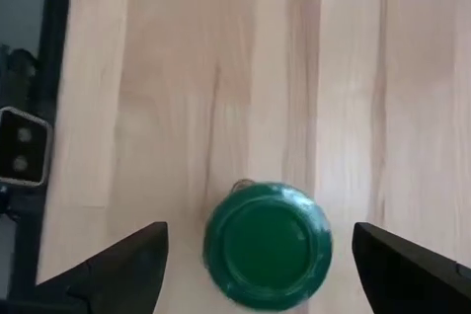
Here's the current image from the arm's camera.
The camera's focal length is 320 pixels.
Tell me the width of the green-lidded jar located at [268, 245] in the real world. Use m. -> 0.044 meters.
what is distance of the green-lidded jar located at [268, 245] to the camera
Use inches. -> 4.3 inches.
